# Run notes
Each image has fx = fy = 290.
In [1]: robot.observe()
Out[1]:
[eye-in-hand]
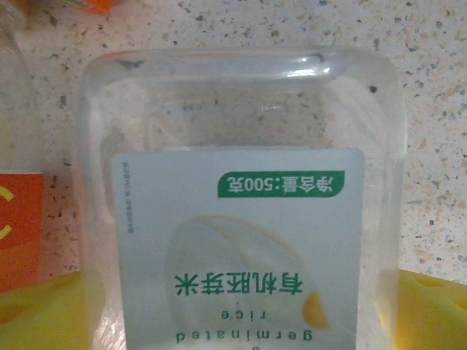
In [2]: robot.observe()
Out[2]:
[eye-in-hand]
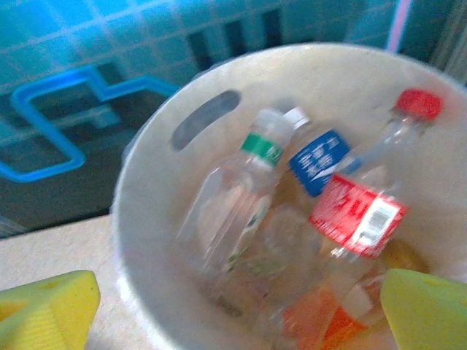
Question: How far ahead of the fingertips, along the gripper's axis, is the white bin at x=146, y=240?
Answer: 105 mm from the fingertips.

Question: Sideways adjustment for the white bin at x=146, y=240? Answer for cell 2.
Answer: For the white bin at x=146, y=240: 69 mm left.

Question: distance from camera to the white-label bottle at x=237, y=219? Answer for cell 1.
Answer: Somewhere near 69 mm.

